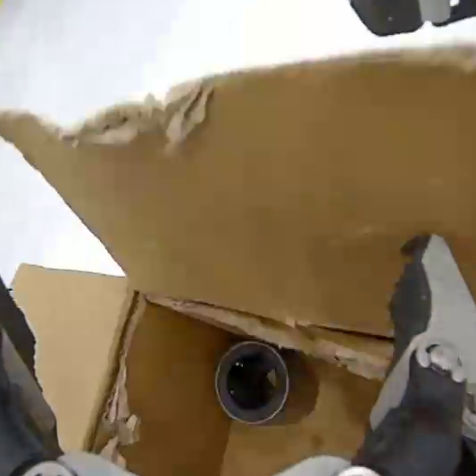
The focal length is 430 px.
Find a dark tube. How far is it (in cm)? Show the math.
Pixel: (253, 379)
Opposite edges: (215, 373), (290, 391)
Apparent span = √((290 - 215)² + (391 - 373)²) = 77 px
Physical span ≈ 5.2 cm
Distance = focal length × physical span / apparent span = 430 × 5.2 / 77 = 29.0 cm
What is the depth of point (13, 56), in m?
2.220
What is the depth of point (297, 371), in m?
0.297
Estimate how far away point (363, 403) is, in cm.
29.9
